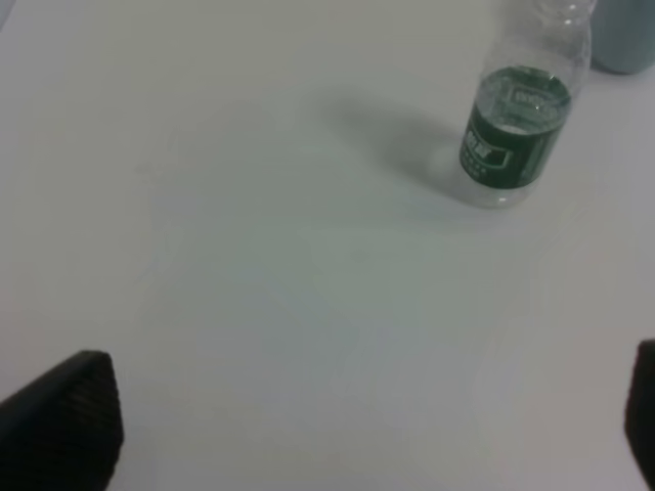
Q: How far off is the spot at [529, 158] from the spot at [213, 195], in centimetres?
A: Roughly 20.5 centimetres.
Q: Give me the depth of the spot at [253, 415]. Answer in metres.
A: It's about 0.328 metres away.
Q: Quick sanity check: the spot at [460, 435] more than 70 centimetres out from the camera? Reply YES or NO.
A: NO
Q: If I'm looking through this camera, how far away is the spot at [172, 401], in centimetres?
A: Somewhere near 33.0 centimetres.
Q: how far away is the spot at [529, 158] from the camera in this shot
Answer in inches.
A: 14.5 inches, roughly.
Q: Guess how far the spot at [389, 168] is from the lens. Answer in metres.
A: Its depth is about 0.442 metres.
